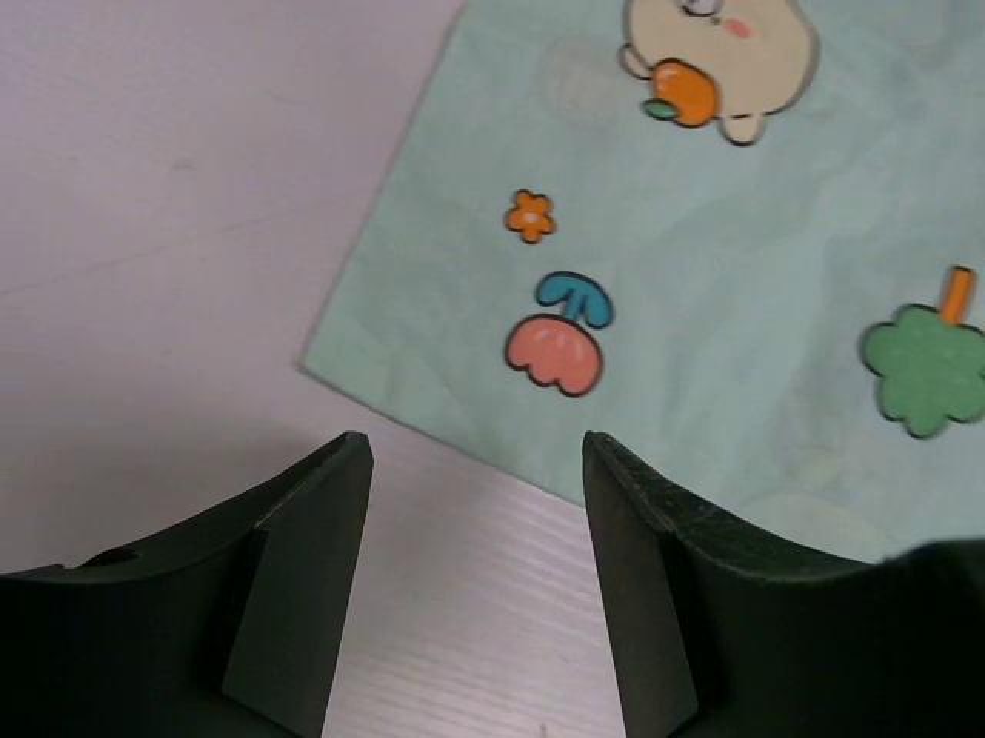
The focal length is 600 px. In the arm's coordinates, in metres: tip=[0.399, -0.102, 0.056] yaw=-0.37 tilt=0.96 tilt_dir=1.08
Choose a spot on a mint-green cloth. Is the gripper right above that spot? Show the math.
Mint-green cloth: at (744, 265)
Spot straight below the gripper: (456, 437)
Error right in the picture ≈ 0.099 m
Error up in the picture ≈ 0.058 m
Picture right, in the arm's axes = (cos(yaw), sin(yaw)) = (cos(-0.37), sin(-0.37)) = (0.932, -0.362)
Picture up, in the arm's axes = (-sin(yaw), cos(yaw)) = (0.362, 0.932)
Move = error right × picture right + error up × picture up = 0.099 × (0.932, -0.362) + 0.058 × (0.362, 0.932) = (0.113, 0.018) m
Target = tip + move = (0.399, -0.102) + (0.113, 0.018) = (0.512, -0.084) m
Length of the move = √(0.113² + 0.018²) = 0.114 m
Lined up (within 0.02 m)? 0.114 ≥ 0.02, so no
